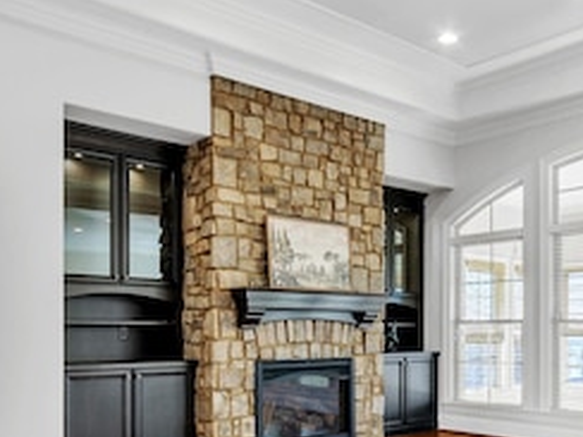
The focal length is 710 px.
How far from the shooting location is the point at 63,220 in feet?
18.0

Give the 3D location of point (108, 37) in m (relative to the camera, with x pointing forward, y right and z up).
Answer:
(5.59, -1.28, 1.26)

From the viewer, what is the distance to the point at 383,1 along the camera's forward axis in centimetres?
586

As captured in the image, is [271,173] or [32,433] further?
[271,173]

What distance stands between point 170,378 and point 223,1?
2959mm

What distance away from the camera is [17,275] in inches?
198

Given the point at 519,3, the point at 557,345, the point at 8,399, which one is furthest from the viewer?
the point at 557,345

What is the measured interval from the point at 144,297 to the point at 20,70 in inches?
79.6

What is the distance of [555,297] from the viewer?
690cm

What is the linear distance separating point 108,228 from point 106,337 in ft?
3.03

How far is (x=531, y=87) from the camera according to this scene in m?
6.98

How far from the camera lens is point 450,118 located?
7543mm

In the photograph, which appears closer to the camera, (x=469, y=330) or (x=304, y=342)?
(x=304, y=342)

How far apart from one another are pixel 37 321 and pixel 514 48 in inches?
186

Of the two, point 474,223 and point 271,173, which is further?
point 474,223

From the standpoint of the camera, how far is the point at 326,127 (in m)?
6.86

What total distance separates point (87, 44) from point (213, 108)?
1048mm

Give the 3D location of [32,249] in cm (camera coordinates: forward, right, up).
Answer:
(513, -174, -25)

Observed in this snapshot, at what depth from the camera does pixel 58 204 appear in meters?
5.30

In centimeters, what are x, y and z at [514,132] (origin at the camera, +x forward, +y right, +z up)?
(751, 239, 89)

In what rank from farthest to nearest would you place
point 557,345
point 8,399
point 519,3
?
point 557,345
point 519,3
point 8,399

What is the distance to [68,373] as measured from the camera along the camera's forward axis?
5273 millimetres

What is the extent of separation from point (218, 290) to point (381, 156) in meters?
2.39
